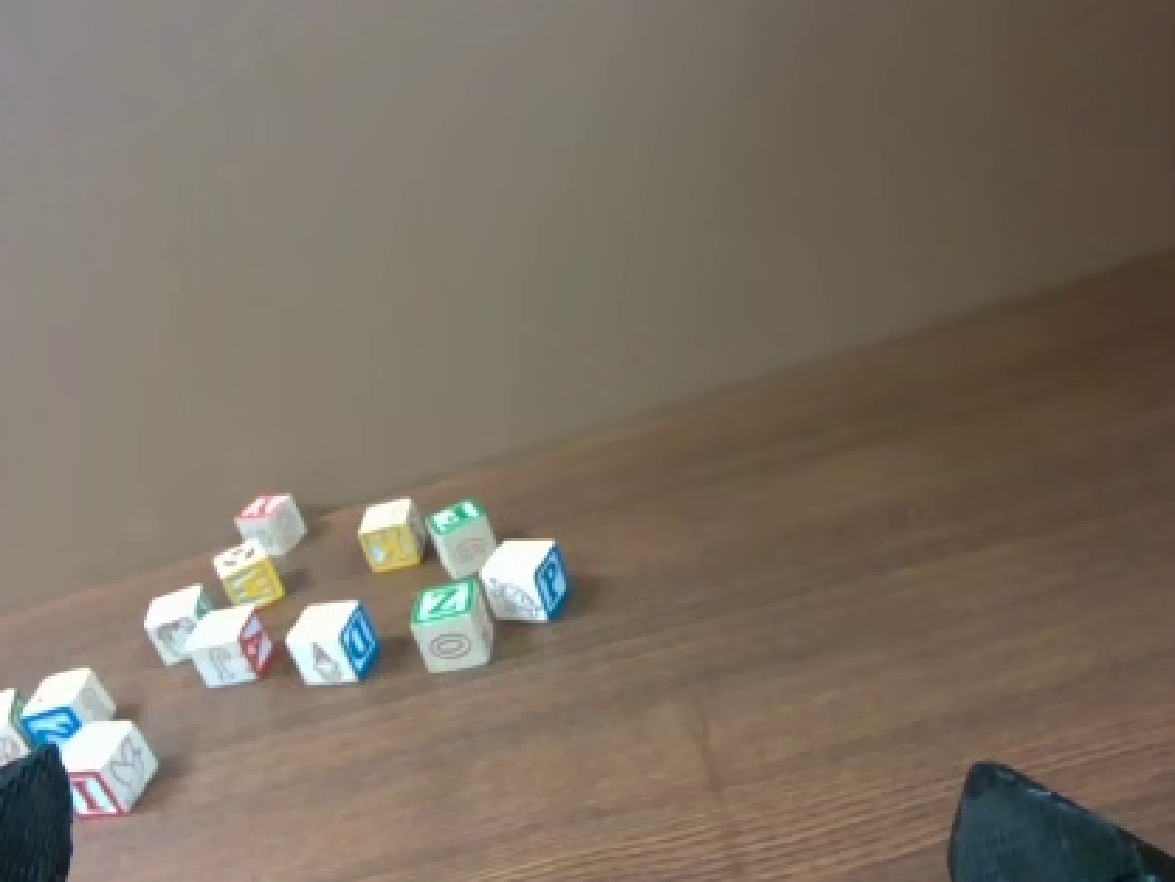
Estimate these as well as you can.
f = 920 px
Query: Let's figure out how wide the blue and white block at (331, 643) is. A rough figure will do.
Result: 2in.
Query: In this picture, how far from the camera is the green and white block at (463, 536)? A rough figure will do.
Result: 20in.
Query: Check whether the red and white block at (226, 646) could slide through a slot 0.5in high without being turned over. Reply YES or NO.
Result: NO.
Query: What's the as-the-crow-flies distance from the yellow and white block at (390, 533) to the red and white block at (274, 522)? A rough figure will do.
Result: 4in.
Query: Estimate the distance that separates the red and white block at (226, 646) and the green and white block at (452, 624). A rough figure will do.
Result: 5in.
